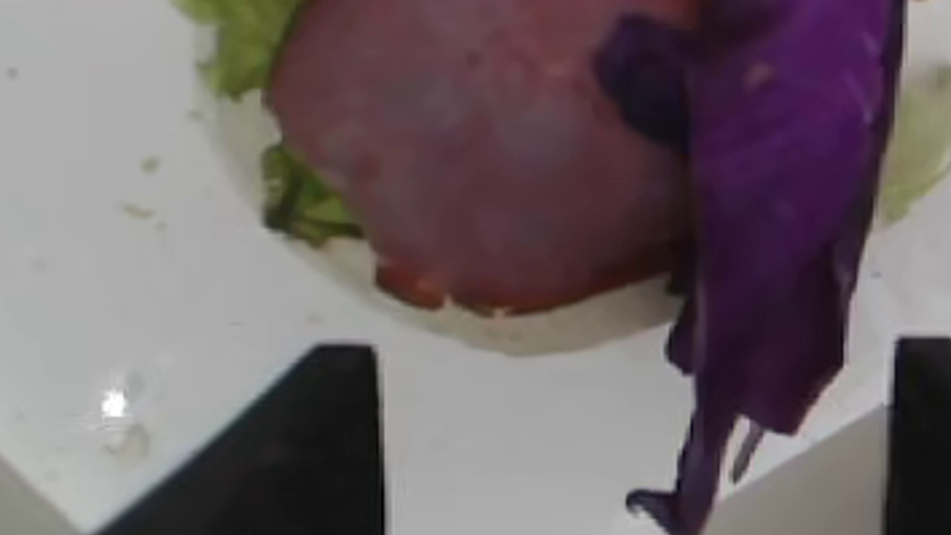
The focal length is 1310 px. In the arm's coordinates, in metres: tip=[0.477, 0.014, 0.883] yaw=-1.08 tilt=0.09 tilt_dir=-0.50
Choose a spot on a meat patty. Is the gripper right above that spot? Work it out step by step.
Meat patty: pixel (482, 87)
Spot straight below the gripper: (598, 211)
Gap right in the picture: about -0.014 m
Gap up in the picture: about 0.019 m
Picture right, in the arm's axes = (cos(yaw), sin(yaw)) = (cos(-1.08), sin(-1.08)) = (0.471, -0.882)
Picture up, in the arm's axes = (-sin(yaw), cos(yaw)) = (0.882, 0.471)
Move = gap right * picture right + gap up * picture up = -0.014 * (0.471, -0.882) + 0.019 * (0.882, 0.471) = (0.010, 0.021) m
New position = tip + move = (0.477, 0.014) + (0.010, 0.021) = (0.487, 0.035) m
Length of the move = sqrt(0.010^2 + 0.021^2) = 0.023 m
Lined up (within 0.02 m)? 0.023 >= 0.02, so no
